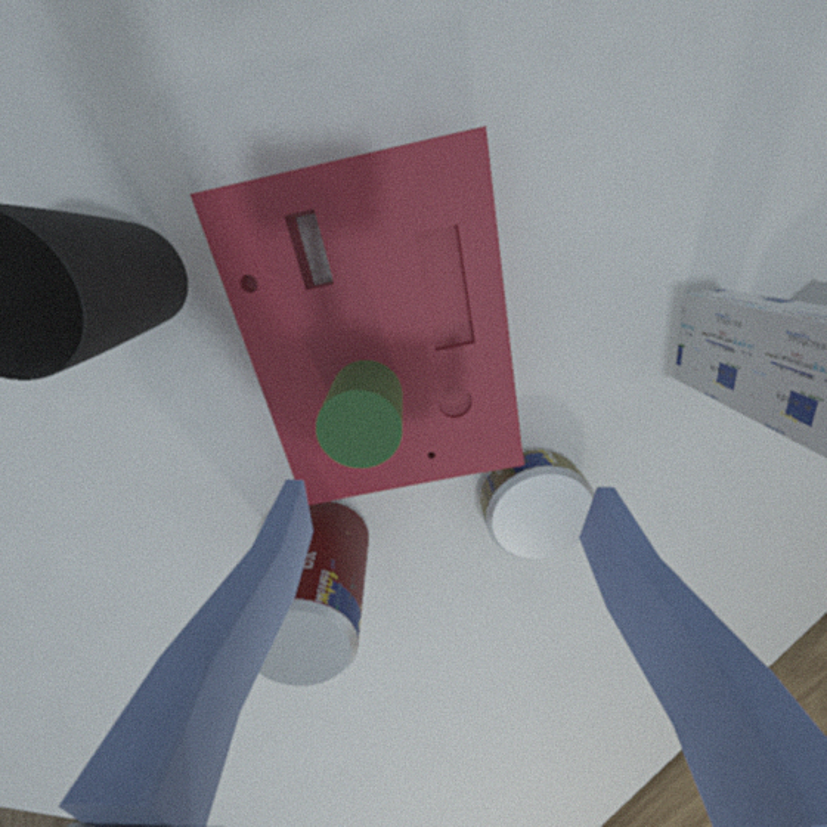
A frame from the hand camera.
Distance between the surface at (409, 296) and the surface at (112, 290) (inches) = 5.9
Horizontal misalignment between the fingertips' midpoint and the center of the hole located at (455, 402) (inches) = 1.4
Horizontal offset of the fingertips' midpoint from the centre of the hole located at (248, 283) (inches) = 4.5
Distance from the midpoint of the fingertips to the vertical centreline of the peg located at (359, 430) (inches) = 1.7
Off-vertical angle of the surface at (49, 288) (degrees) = 3
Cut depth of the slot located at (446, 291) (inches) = 0.3
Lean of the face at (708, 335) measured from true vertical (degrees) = 0
